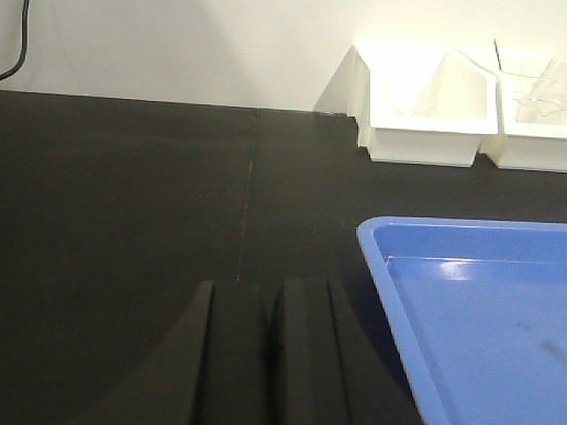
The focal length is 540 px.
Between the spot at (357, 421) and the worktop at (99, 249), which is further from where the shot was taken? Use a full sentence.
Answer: Given the worktop at (99, 249) and the spot at (357, 421), the farther one from the lens is the worktop at (99, 249).
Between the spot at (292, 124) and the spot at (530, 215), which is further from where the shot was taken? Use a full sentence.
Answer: Given the spot at (530, 215) and the spot at (292, 124), the farther one from the lens is the spot at (292, 124).
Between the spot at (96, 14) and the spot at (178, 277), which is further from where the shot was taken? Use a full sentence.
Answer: Given the spot at (178, 277) and the spot at (96, 14), the farther one from the lens is the spot at (96, 14).
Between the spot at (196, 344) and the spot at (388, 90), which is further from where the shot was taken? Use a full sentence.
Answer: Given the spot at (388, 90) and the spot at (196, 344), the farther one from the lens is the spot at (388, 90).
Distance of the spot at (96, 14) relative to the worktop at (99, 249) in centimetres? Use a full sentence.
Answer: distance from the worktop at (99, 249) to the spot at (96, 14) is roughly 46.3 cm
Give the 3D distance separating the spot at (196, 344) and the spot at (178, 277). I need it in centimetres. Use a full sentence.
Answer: The distance separating the spot at (196, 344) and the spot at (178, 277) is roughly 36.2 cm.
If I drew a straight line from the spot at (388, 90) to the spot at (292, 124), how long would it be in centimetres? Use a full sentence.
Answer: The Euclidean distance from the spot at (388, 90) to the spot at (292, 124) measures 16.2 cm.
